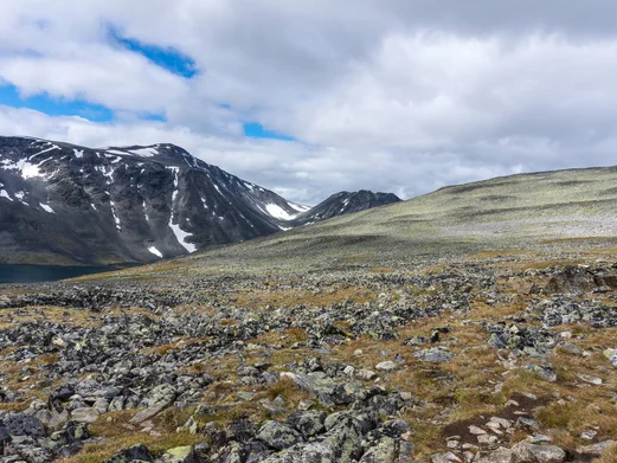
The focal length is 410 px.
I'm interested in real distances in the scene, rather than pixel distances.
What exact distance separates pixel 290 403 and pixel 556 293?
83.1 feet

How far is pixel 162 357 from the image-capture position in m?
19.0

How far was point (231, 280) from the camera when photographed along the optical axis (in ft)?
221

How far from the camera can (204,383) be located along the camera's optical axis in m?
14.5

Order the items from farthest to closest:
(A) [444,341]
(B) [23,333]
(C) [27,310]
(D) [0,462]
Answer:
(C) [27,310], (B) [23,333], (A) [444,341], (D) [0,462]

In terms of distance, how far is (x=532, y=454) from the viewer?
9.11m

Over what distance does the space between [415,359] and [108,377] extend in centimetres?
1226

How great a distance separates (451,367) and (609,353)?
645 cm

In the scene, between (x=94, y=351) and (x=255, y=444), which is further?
(x=94, y=351)

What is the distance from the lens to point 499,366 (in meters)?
15.4

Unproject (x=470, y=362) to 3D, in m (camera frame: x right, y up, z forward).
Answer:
(6.45, -5.24, 16.13)

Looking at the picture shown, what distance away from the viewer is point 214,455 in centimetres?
996

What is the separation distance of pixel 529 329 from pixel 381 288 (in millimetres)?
19843

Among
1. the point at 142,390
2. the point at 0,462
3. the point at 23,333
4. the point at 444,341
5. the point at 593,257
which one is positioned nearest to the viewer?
the point at 0,462

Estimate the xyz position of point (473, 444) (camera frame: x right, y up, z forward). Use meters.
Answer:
(4.11, -5.32, 10.13)

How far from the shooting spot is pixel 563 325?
2090 cm

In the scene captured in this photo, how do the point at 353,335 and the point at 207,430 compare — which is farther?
the point at 353,335

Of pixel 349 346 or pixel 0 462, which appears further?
pixel 349 346

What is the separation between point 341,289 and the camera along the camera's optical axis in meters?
40.2

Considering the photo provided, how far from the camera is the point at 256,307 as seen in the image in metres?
34.9

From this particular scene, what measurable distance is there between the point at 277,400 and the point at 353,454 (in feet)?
11.8

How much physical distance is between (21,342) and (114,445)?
54.6 feet

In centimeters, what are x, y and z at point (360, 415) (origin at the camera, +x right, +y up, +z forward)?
(148, -522, 1157)
